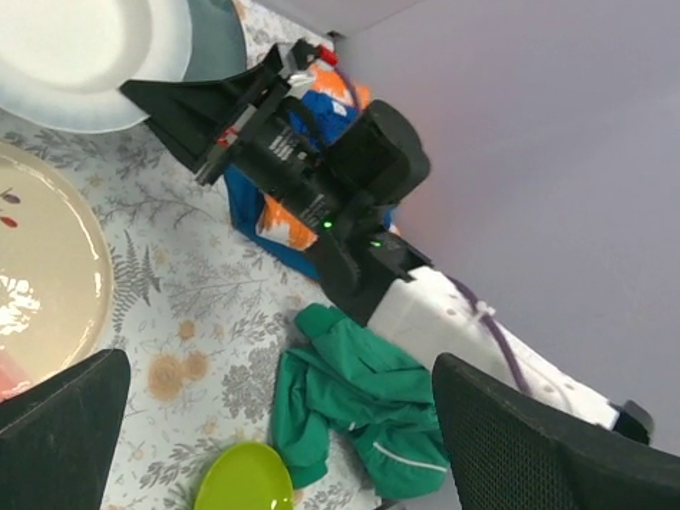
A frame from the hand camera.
Is the white deep plate near <45, 28> positioned to the left or right of the gripper in this frame?
A: right
B: left

B

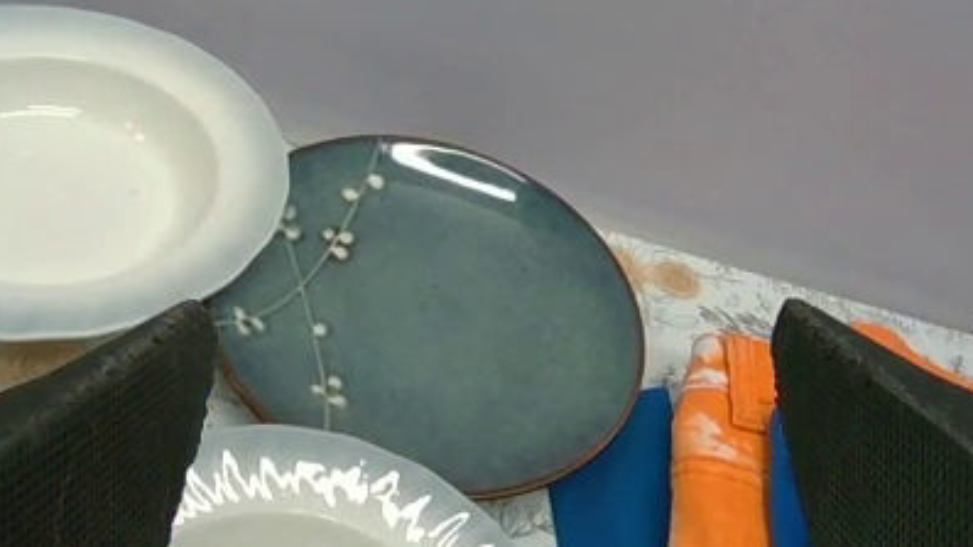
Is the dark blue-grey plate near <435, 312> positioned to the left or right of the gripper in this frame?
A: left
B: right

A

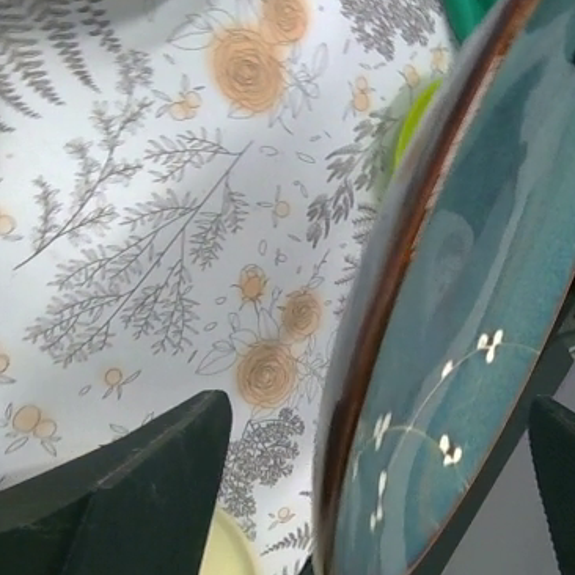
Is the glossy plate near <492, 203> positioned to the left or right of the gripper in this frame?
A: right
B: left

A

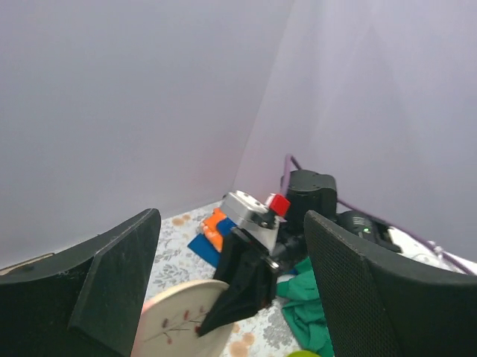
Is the white plate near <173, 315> positioned to the left or right of the gripper in this frame?
A: right
B: left

B

